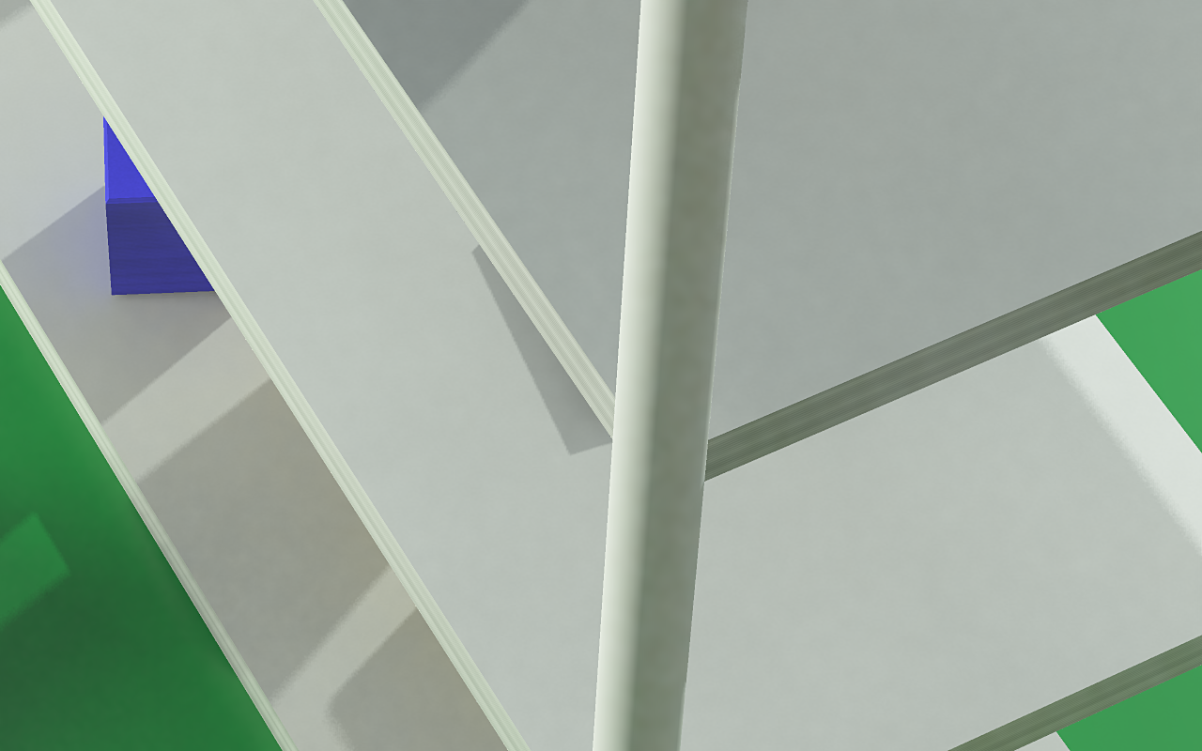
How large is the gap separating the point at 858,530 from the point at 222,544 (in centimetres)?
21.8

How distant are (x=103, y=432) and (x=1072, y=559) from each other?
11.30 inches

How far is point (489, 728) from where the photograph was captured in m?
1.144

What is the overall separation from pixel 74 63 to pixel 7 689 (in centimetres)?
16.1

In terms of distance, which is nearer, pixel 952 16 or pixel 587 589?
pixel 952 16

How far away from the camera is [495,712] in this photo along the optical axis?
98.5 cm

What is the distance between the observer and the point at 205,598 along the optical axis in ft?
3.821

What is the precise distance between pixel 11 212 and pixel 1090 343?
1.039 ft

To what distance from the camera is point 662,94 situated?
756 mm

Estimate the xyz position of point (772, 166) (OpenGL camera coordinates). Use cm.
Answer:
(3.1, 3.7, -88.2)

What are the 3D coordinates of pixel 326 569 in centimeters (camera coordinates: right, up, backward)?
(-6.5, -4.6, -117.0)

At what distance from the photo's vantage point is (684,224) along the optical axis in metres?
0.779

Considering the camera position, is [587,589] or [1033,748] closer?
[587,589]

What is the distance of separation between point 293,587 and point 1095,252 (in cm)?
34.2

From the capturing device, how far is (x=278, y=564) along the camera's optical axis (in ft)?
3.839

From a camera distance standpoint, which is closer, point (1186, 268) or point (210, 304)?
point (1186, 268)

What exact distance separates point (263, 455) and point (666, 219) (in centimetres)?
42.4

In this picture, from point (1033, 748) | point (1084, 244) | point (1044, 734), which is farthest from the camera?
point (1033, 748)

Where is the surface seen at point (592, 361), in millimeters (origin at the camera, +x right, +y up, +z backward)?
(-2, 2, -854)

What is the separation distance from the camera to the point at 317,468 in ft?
3.897

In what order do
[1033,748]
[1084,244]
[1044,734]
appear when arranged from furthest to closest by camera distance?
[1033,748] > [1044,734] > [1084,244]

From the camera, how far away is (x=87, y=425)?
47.48 inches

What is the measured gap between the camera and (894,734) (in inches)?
38.51
